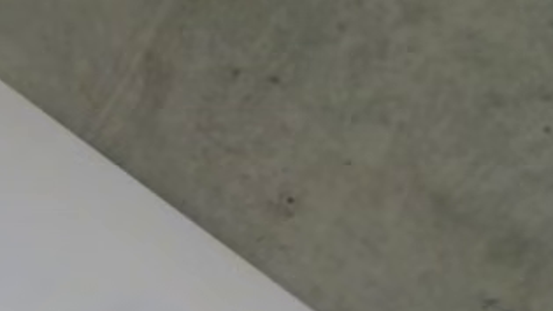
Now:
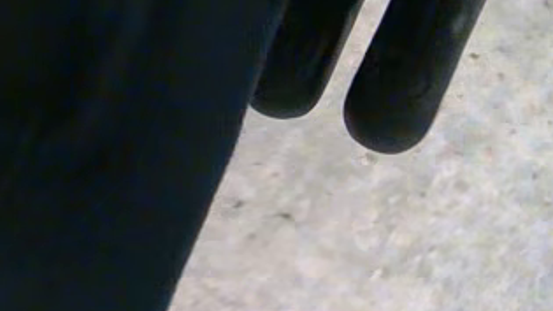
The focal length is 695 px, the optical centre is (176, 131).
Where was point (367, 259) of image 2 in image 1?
[339, 110]
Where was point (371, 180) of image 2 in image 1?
[341, 47]
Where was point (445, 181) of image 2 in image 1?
[399, 45]
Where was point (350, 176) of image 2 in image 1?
[325, 45]
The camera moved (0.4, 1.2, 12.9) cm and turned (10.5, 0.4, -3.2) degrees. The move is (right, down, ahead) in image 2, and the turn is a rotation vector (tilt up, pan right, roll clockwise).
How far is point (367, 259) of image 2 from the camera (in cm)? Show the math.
In image 1: (339, 110)
Lens distortion: small
With the camera's turn undone = (339, 110) rotated by (-10.5, -0.4, 3.2) degrees = (333, 247)
Shift in x = 333 - 367 = -34 px
Pixels from centre = 333 - 176 = 157 px
Depth = (focal length · move right - pixels from centre · move ahead) / shift = (695 · 0.4 - 157 · 12.9) / (-34) = (278 - 2025.3) / (-34) = -1747.3 / (-34) = 51.4 cm
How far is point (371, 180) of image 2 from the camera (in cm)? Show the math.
In image 1: (341, 47)
Lens distortion: small
With the camera's turn undone = (341, 47) rotated by (-10.5, -0.4, 3.2) degrees = (336, 184)
Shift in x = 336 - 371 = -35 px
Pixels from centre = 336 - 176 = 160 px
Depth = (focal length · move right - pixels from centre · move ahead) / shift = (695 · 0.4 - 160 · 12.9) / (-35) = (278 - 2064) / (-35) = -1786 / (-35) = 51.0 cm
